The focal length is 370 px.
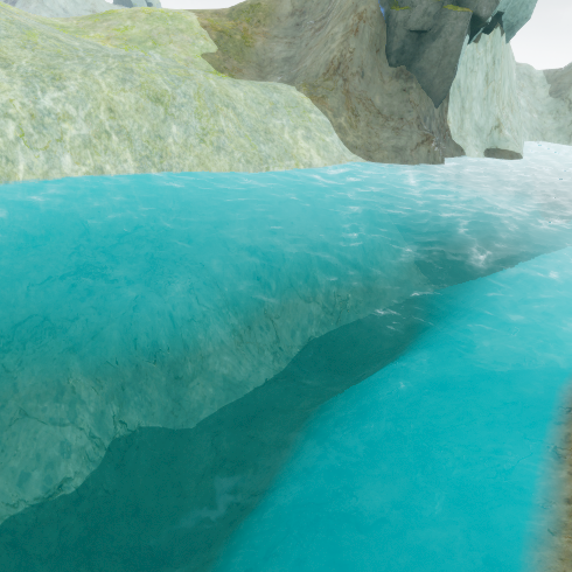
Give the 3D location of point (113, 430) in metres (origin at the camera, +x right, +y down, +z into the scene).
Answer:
(-5.75, 4.83, 11.93)

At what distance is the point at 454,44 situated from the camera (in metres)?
25.0

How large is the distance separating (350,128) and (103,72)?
14287 mm

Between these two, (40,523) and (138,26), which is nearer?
(40,523)

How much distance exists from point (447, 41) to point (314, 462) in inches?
1066

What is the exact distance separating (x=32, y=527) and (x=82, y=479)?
1.68m

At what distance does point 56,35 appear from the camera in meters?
18.9

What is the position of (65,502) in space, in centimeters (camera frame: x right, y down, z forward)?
(-679, 669, 1082)

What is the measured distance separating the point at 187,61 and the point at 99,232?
55.8 ft

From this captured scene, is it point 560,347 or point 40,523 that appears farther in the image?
point 40,523

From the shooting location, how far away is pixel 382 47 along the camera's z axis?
26.2 meters

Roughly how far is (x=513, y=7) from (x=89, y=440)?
38.3 metres

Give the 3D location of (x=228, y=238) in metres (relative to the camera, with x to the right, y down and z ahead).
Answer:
(-2.49, -1.96, 15.98)

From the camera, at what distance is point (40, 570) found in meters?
9.82

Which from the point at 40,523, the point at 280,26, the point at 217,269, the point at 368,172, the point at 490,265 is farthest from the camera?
the point at 280,26

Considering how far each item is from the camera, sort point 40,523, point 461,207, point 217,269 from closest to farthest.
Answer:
point 40,523, point 217,269, point 461,207

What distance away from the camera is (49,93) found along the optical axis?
14.9m

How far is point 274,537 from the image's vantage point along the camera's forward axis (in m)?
6.43

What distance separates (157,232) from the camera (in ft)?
49.5

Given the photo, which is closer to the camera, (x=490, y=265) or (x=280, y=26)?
(x=490, y=265)

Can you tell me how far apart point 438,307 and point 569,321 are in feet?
22.8

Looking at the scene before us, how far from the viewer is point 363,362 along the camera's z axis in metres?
16.3

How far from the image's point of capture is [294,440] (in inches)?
404
